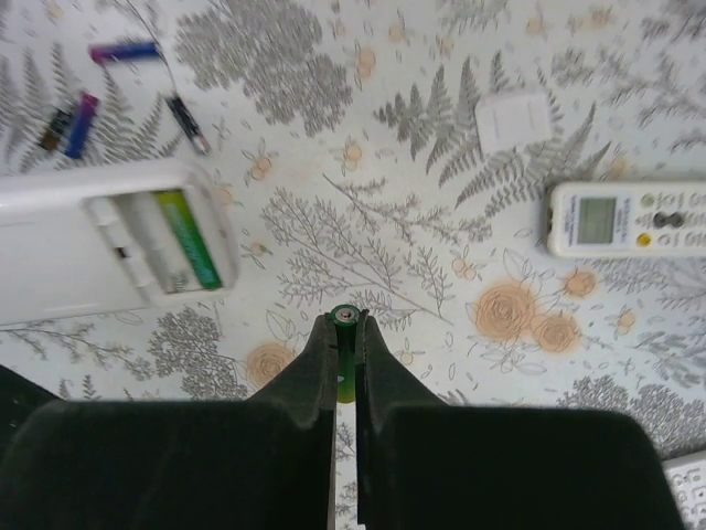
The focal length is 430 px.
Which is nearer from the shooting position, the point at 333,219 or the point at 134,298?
the point at 134,298

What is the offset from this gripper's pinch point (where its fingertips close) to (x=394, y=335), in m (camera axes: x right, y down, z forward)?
(0.031, 0.028, 0.162)

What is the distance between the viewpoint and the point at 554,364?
1.030 feet

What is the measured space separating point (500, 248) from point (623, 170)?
9.7 centimetres

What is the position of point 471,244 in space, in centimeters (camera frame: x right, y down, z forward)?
(8.1, -1.7, 29.9)

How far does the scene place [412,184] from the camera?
29.2 cm

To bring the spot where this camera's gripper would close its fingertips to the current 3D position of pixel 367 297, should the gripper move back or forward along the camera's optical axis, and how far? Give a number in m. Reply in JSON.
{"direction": "forward", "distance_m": 0.157}

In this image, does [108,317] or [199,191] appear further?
[108,317]

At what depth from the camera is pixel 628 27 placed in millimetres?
273

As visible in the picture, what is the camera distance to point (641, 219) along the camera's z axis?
27.2 centimetres

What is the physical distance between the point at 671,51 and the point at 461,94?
13.6cm

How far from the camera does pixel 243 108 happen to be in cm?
28.5

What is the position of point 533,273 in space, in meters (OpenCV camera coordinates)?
(0.126, 0.002, 0.302)

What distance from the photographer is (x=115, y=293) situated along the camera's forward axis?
14.7cm

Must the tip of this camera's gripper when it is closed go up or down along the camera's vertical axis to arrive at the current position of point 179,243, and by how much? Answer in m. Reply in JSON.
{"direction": "up", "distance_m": 0.028}

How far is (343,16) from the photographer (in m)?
0.274

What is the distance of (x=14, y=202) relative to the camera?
0.121 metres

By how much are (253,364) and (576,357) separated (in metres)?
0.235

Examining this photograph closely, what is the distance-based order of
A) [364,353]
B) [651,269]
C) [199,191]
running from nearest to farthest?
[364,353] < [199,191] < [651,269]

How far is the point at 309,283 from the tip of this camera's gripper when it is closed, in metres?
0.159

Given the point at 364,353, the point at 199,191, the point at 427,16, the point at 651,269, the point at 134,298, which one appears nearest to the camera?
the point at 364,353

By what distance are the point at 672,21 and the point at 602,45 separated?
4.4 centimetres

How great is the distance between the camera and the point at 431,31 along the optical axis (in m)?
0.275

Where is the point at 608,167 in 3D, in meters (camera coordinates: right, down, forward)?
(0.171, -0.069, 0.289)

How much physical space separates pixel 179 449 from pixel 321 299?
0.275m

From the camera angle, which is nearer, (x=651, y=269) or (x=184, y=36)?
(x=184, y=36)

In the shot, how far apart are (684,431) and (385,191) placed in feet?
0.943
